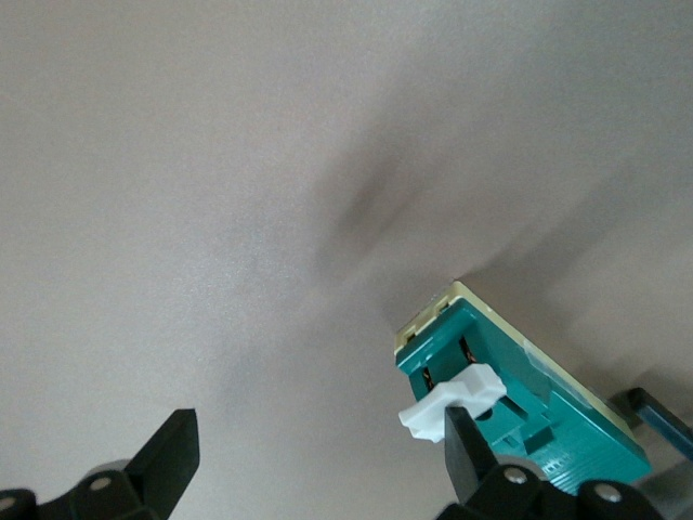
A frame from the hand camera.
<question>Identify the one closer to the camera: the point at (34,489) or the point at (0,241). Tell me briefly.</question>
<answer>The point at (0,241).</answer>
<question>Locate a white lever and estimate the distance from the camera (millimeters).</question>
<answer>(444,402), 150 mm</answer>
<question>What's the straight distance from the point at (300,132) over to the point at (619,159) (millimeters)? A rough figure will do. Tell me briefly.</question>
<answer>About 130 mm.</answer>
